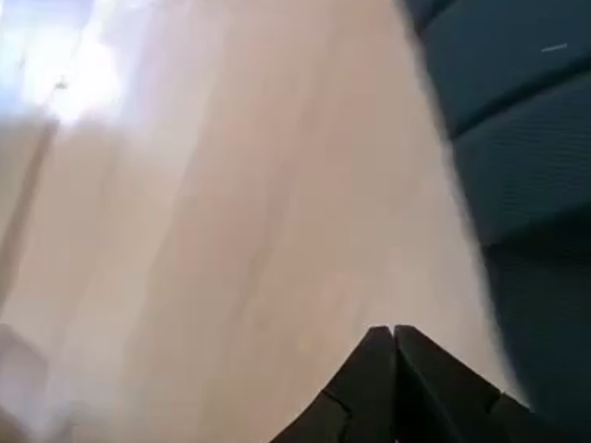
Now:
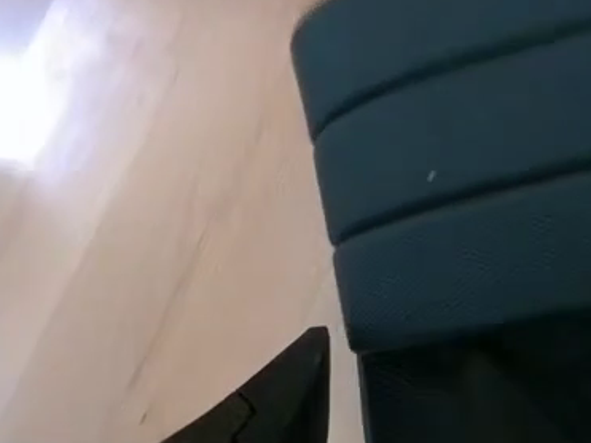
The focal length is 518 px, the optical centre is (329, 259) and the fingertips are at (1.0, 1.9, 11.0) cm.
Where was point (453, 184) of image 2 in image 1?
[571, 52]
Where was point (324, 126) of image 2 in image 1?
[434, 13]
